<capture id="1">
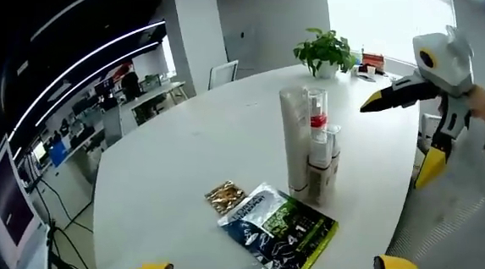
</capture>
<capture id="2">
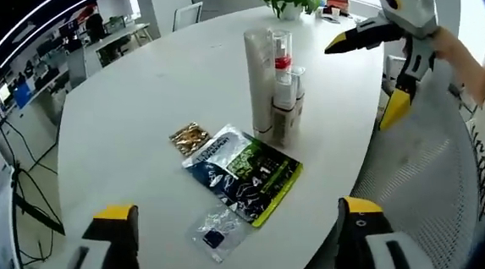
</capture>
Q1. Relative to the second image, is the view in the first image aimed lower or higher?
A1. Higher

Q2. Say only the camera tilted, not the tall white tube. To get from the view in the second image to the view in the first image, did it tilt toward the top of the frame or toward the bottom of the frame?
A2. Toward the top of the frame

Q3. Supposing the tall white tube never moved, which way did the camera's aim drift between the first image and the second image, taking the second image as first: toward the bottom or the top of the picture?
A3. The top

